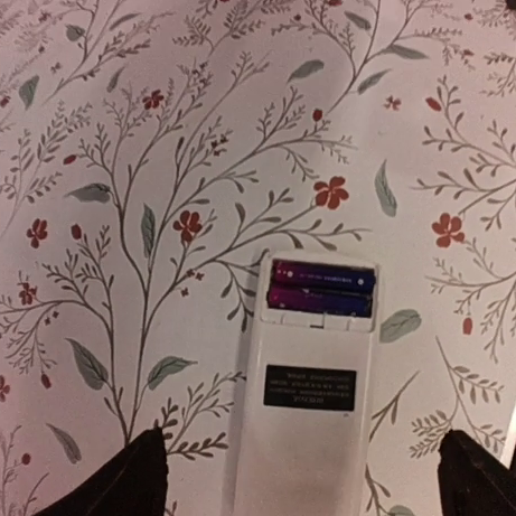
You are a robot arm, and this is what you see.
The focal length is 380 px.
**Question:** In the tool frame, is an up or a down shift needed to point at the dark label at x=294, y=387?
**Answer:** down

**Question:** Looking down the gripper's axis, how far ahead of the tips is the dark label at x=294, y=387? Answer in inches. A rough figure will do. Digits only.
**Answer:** 2

